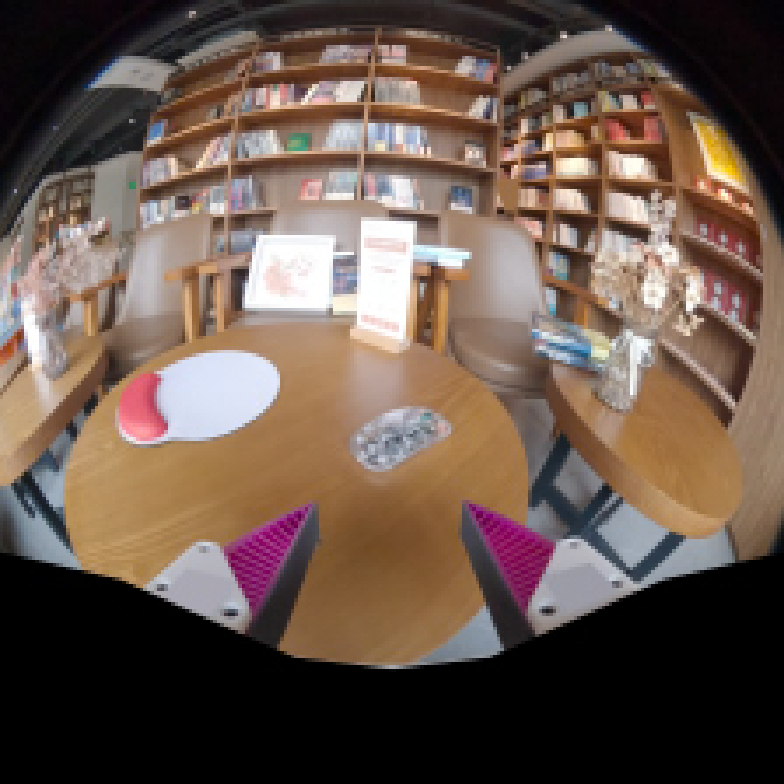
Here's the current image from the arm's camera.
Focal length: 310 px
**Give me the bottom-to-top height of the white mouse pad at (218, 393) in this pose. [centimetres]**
2.4

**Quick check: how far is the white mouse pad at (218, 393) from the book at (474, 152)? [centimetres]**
216.6

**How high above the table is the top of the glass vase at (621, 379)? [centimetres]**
14.8

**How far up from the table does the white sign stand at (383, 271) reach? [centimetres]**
20.5

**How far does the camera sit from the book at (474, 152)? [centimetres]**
154.9

